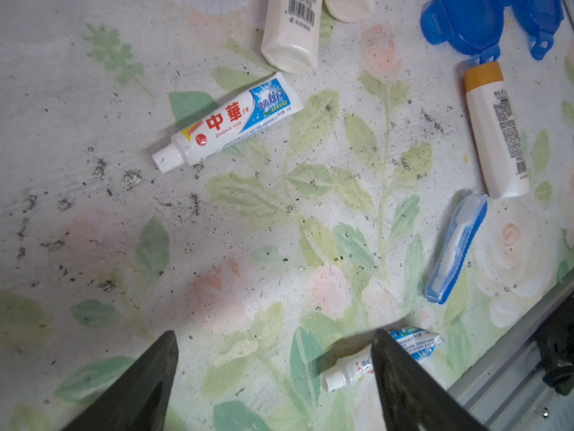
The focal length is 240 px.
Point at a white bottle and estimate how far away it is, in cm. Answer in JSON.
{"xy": [501, 157], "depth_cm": 22.0}
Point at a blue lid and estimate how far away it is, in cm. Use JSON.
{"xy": [465, 23], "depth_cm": 23.4}
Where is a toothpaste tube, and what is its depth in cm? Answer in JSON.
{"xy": [262, 105], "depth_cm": 15.6}
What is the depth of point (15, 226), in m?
0.118
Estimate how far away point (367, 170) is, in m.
0.194
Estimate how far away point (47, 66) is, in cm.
12.6
